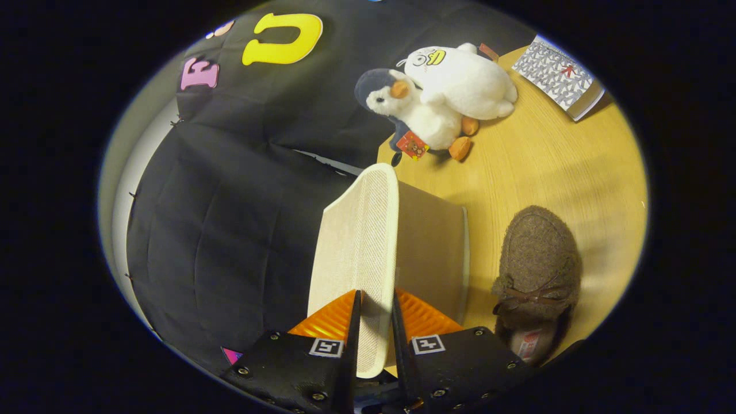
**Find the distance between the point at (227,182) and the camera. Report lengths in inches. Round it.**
29 in

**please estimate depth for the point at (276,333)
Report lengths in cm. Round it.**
6 cm

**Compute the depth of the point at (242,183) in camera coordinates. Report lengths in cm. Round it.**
78 cm

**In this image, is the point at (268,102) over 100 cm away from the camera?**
No

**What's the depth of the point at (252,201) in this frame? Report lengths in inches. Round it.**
31 in

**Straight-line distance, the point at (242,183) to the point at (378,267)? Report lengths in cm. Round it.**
96 cm

